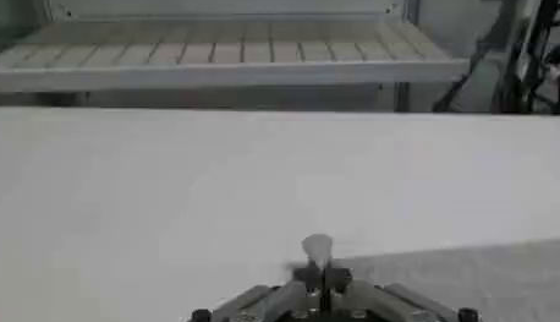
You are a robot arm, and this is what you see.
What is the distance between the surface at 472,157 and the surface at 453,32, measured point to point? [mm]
874 mm
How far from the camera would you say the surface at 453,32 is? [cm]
108.3 cm
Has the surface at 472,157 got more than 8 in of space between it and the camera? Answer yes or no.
Yes
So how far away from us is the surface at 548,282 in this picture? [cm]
22.2 cm
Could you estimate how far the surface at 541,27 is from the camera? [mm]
822 mm
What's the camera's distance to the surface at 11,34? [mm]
905 mm
